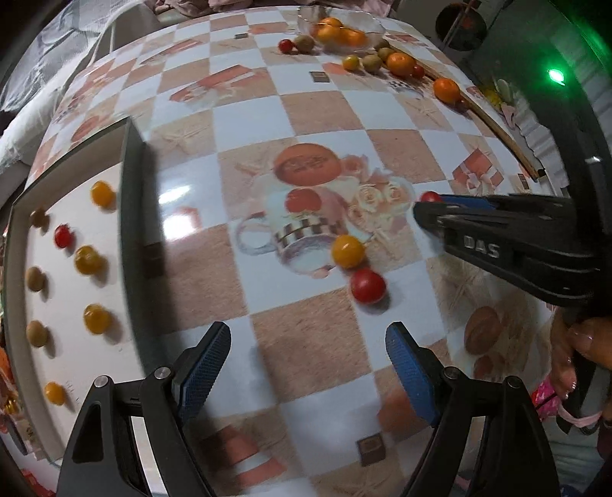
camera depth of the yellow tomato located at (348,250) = 14.3 cm
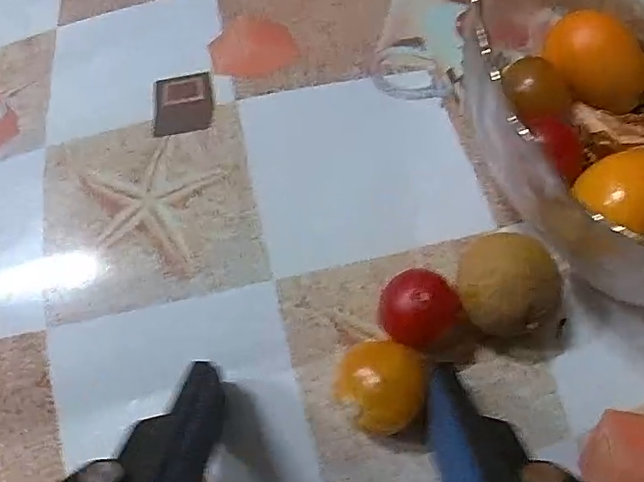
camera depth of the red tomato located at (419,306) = 11.9 cm
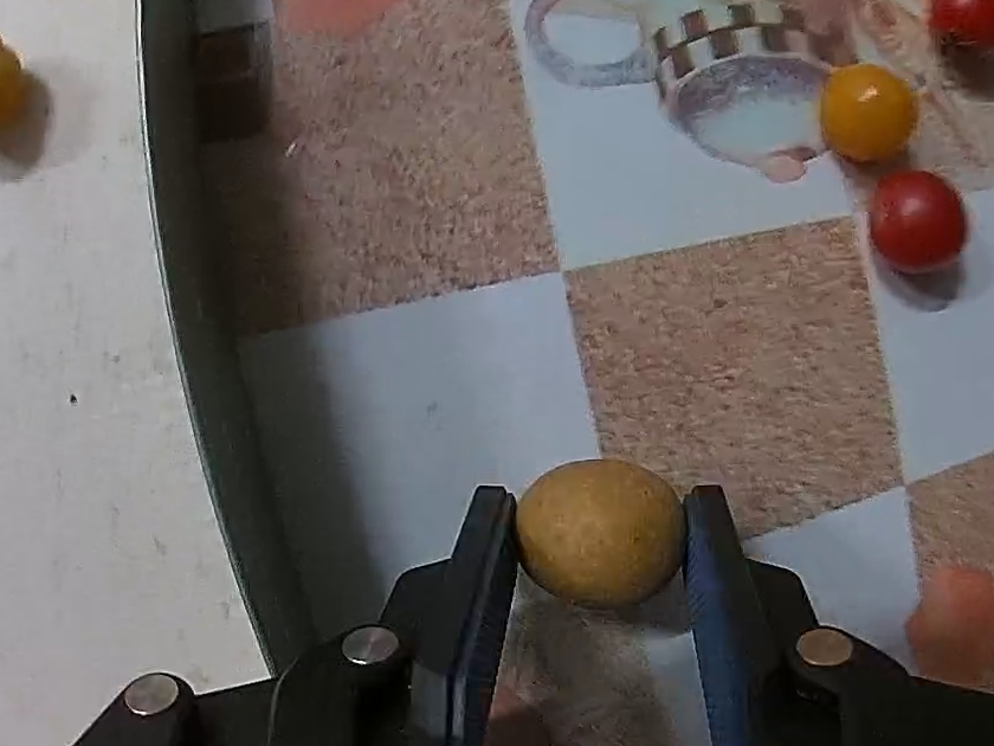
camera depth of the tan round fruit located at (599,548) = 10.4 cm
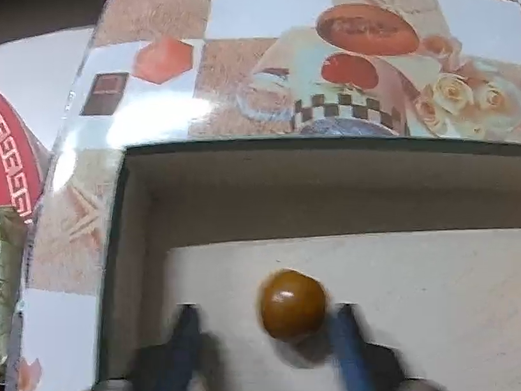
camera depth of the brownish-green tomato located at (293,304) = 11.2 cm
